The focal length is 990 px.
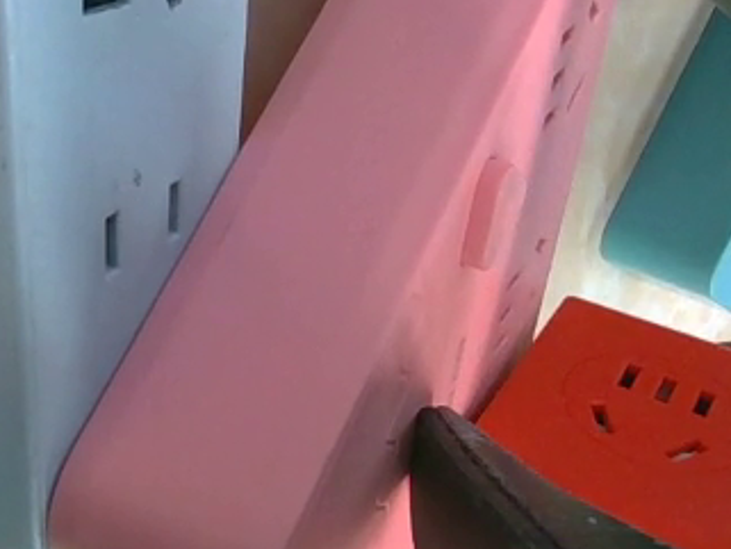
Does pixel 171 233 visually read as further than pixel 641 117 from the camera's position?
No

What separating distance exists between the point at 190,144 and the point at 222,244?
0.52 inches

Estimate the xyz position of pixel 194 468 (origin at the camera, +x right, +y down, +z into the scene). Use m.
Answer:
(-0.020, 0.022, 0.112)

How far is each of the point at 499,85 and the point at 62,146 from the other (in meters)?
0.060

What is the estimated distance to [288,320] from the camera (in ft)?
0.391

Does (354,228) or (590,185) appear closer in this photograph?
(354,228)

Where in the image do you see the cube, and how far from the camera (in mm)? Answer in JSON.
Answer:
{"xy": [693, 443], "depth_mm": 175}

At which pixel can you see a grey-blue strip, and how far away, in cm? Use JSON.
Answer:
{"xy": [33, 101], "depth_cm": 9.3}

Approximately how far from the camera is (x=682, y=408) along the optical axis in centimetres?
18.0

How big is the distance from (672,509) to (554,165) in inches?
2.25

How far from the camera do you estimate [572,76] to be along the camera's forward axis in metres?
0.162

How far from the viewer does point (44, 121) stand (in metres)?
0.095

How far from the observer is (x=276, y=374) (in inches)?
4.58

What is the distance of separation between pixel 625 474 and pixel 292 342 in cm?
7.5

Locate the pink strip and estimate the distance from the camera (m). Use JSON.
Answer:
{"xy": [372, 215], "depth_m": 0.125}

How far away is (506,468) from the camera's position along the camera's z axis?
0.124 m

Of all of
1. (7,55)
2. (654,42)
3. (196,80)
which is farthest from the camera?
(654,42)

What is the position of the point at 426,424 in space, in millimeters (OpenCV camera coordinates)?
(8, 21, 141)

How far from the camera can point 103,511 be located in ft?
0.367

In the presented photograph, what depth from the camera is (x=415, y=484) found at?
0.467 feet
